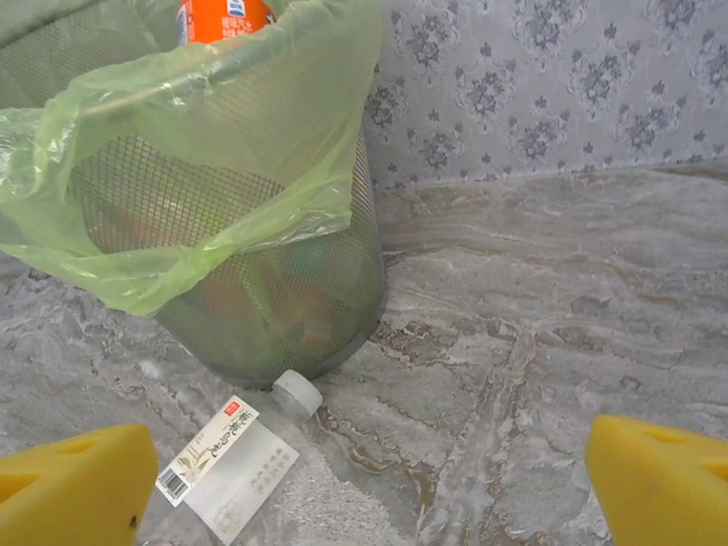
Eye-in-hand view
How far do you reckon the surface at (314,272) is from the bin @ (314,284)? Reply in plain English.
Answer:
Around 1.1 centimeters.
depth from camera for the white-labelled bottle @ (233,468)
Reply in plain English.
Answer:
The camera is 35.3 centimeters from the white-labelled bottle @ (233,468).
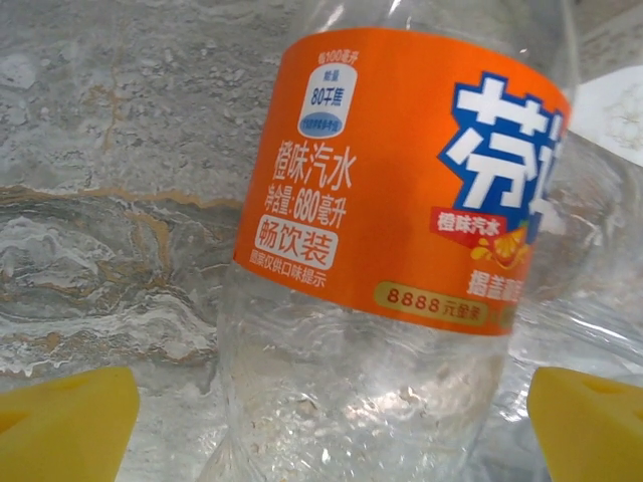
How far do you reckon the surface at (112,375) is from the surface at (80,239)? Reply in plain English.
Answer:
Around 5.9 centimeters.
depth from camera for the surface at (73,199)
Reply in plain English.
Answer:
The camera is 12.3 centimeters from the surface at (73,199).
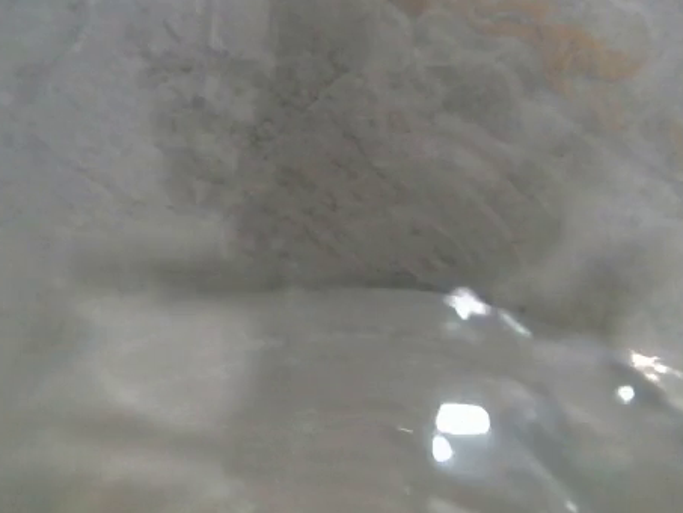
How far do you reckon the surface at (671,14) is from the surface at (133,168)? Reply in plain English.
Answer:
Around 7.2 centimeters.
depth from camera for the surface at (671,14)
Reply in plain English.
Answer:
The camera is 7.4 centimeters from the surface at (671,14).
